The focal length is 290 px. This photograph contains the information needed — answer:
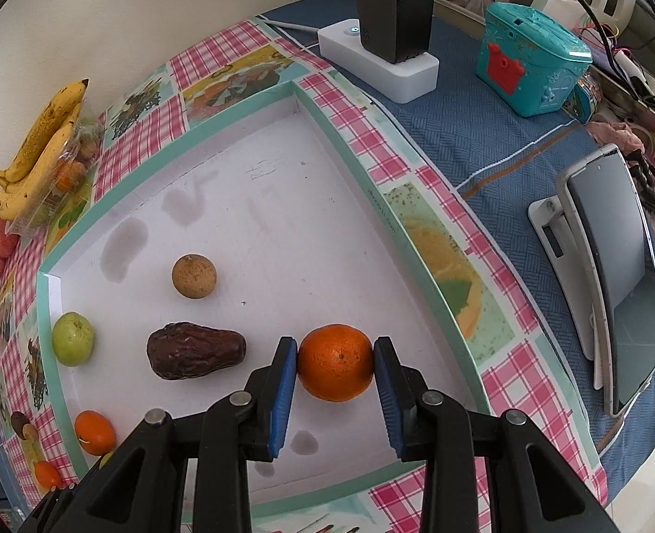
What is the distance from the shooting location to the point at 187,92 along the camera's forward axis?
0.785ft

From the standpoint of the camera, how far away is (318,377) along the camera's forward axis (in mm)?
113

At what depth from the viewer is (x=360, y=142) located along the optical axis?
17.7 cm

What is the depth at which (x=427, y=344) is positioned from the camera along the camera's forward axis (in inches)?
5.32

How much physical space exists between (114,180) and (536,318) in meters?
0.352

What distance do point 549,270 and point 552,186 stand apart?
0.067 m

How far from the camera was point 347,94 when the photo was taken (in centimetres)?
18.6

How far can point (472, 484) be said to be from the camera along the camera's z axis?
0.043 meters

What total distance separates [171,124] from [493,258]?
0.286 meters

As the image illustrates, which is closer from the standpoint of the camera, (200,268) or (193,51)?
(200,268)

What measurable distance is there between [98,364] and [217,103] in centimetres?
24.0

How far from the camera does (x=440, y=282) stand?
147 millimetres

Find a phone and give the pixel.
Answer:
(621,279)

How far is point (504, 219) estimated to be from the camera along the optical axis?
0.492 feet

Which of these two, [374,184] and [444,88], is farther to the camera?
[444,88]

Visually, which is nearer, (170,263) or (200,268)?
(200,268)

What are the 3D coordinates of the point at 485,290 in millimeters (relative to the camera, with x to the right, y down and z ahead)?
(88, 13, 141)

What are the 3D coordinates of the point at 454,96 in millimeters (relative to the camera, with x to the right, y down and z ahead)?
(102, -139, 184)

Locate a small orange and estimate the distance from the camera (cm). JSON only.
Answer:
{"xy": [336, 362], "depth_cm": 11.2}

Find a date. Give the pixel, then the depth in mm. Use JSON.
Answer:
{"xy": [195, 349], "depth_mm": 126}
